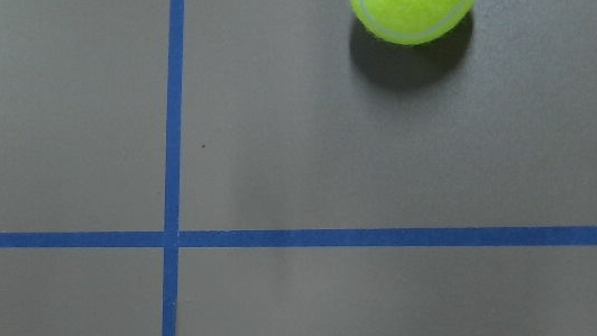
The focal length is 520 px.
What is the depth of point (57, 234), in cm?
34.6
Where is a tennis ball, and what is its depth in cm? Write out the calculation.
Pixel: (404, 10)
Edge pixels: (355, 11), (467, 11)
Span in pixels = 467 - 355 = 112 px
Real span ≈ 5.5 cm
Depth = focal length × real span / span in pixels = 520 × 5.5 / 112 = 25.5 cm
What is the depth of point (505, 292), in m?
0.28
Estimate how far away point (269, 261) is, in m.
0.31
